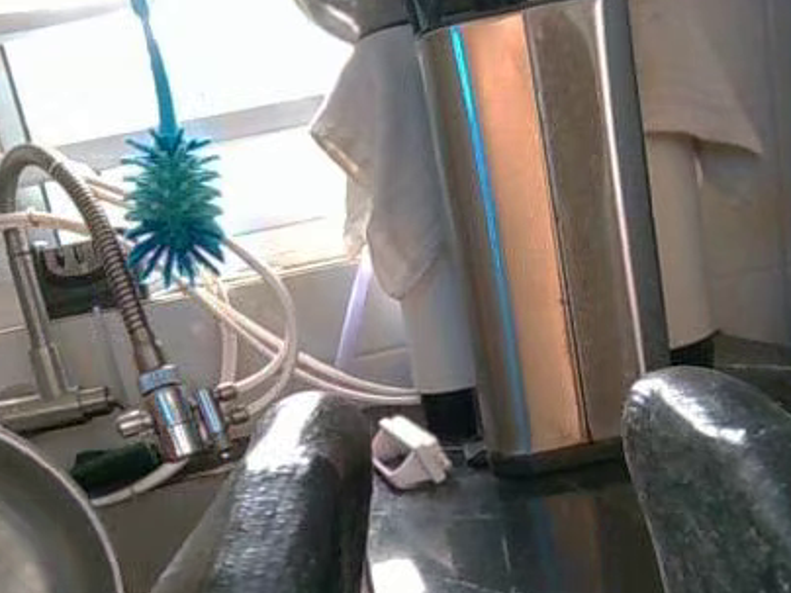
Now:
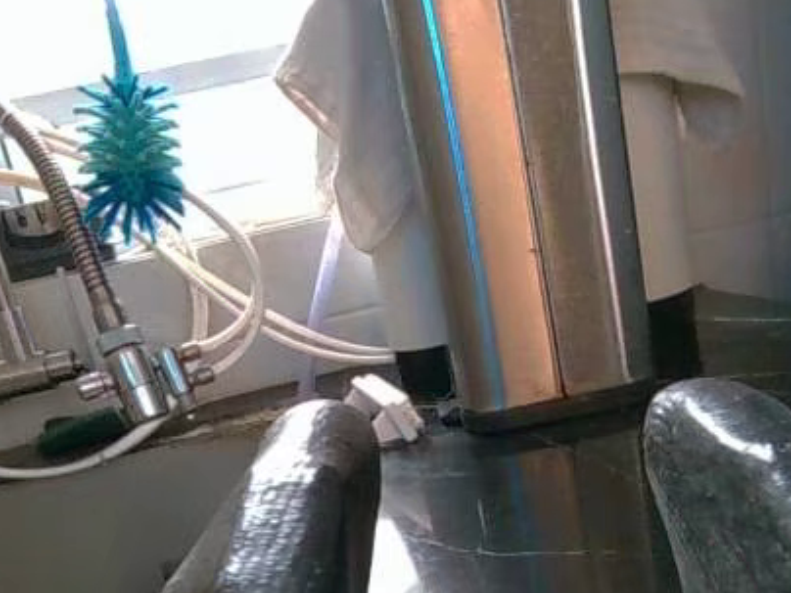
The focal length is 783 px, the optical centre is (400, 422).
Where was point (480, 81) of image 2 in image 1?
[513, 140]
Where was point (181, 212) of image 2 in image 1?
[220, 258]
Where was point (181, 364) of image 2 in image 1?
[216, 404]
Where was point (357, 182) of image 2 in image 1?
[388, 231]
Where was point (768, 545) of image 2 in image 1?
on the gripper
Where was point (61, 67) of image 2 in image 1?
[102, 115]
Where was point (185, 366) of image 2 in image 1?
[220, 406]
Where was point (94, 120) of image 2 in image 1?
[140, 170]
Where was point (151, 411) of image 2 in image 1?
[188, 450]
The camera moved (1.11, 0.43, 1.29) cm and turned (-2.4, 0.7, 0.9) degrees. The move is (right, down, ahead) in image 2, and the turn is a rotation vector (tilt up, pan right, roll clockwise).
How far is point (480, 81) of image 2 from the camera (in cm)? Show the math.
Same point in image 1: (513, 140)
Lens distortion: small
Corrected for the turn = (513, 140) rotated by (2.4, -0.7, -0.9) degrees = (500, 101)
Disparity in x = 500 - 480 = 20 px
Pixels from centre = 500 - 400 = 100 px
Depth = (focal length · move right - pixels from centre · move ahead) / disparity = (783 · 1.11 - 100 · 1.29) / 20 = (869.13 - 129) / 20 = 740.13 / 20 = 37.0 cm
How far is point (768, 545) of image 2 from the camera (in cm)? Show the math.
Same point in image 1: it moves with the camera, so can't triangulate
Estimated depth ≈ 6.7 cm
